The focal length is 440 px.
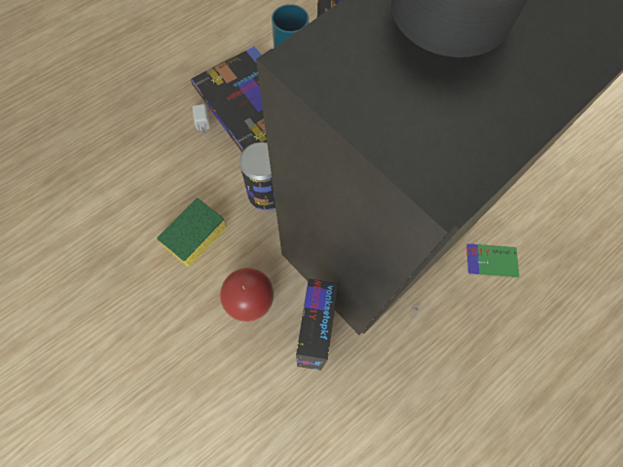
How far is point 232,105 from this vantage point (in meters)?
0.834

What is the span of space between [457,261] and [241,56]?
56.5cm

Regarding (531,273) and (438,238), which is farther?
(531,273)

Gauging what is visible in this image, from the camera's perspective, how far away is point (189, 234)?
28.26 inches

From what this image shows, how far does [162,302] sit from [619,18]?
66.8 cm

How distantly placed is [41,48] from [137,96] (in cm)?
23.8

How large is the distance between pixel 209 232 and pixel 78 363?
0.923 ft

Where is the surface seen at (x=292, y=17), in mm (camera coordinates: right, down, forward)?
(-36, -404, 831)

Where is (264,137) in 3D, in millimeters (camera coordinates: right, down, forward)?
(-86, -175, 810)

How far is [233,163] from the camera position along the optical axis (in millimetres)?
810

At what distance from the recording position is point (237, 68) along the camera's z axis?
0.865m

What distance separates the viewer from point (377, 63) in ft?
1.065

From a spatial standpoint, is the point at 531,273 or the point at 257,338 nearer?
the point at 257,338

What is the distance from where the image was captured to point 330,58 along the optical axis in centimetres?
32.5

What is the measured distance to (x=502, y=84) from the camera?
0.320 meters

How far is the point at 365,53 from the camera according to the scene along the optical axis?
32.8cm
